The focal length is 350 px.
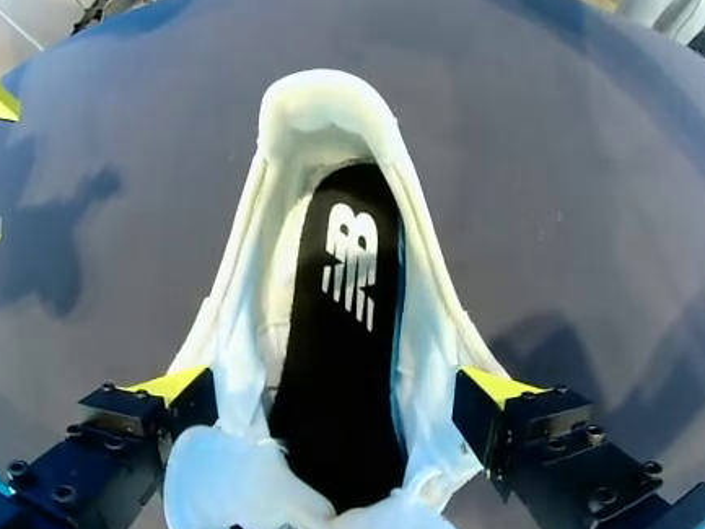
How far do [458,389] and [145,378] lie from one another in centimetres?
21.3

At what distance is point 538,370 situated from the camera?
0.189 m

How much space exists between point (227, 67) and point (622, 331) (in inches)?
14.79

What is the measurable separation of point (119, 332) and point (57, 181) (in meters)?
0.182

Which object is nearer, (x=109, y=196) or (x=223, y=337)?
(x=223, y=337)

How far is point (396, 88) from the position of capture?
0.229 m

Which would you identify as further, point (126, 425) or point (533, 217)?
point (533, 217)

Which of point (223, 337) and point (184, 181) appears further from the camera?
point (184, 181)

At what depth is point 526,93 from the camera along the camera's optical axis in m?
0.222

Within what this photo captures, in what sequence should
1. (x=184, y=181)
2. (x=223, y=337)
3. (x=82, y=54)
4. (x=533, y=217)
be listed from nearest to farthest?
(x=223, y=337) < (x=533, y=217) < (x=184, y=181) < (x=82, y=54)

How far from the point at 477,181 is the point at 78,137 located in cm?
37.0

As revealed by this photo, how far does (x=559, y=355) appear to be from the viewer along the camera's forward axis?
0.190 metres

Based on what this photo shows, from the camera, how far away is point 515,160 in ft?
0.701

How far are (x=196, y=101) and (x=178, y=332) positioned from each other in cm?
18.6

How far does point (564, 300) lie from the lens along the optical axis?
19.5cm

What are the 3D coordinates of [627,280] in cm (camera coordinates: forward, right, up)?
(19.3, 20.1, -1.6)

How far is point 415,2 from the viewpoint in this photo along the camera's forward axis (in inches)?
9.68

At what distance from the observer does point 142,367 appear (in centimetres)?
20.7

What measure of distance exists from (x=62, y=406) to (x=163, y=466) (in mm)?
264

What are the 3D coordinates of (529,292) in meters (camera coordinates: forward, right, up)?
(0.198, 0.113, -0.019)

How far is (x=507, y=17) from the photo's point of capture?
0.238 metres

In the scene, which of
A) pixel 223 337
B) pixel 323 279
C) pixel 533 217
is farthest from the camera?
pixel 533 217

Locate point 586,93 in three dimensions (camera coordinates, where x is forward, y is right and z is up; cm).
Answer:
(21.9, 20.6, 14.2)
